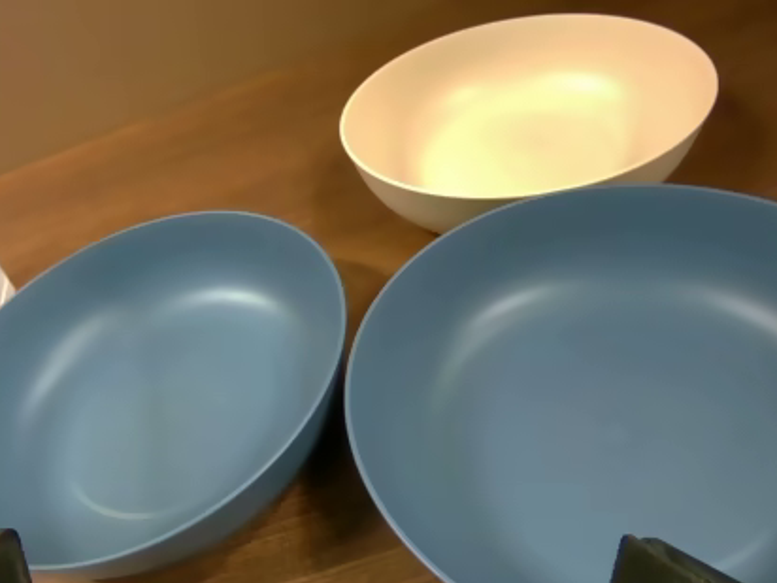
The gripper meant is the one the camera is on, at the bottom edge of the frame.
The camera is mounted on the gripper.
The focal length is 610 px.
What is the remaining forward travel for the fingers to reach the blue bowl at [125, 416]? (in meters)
That'd be 0.193 m.
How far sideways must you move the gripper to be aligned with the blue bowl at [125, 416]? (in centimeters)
10.8 cm left, approximately.
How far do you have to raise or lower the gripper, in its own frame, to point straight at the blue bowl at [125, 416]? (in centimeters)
The gripper should go 9.4 cm down.
